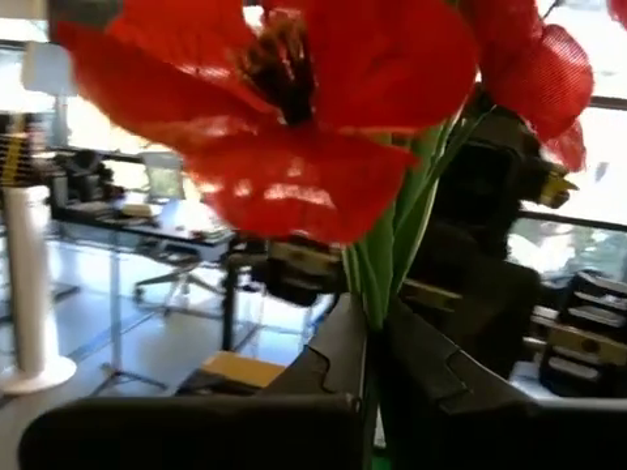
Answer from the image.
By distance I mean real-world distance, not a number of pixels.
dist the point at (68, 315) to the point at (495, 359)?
about 11 feet
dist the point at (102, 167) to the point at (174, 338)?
about 4 feet
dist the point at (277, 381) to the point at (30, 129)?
about 8 feet
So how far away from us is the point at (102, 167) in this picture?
about 9 feet
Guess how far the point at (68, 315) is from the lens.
about 10 feet
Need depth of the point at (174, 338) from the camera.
about 9 feet
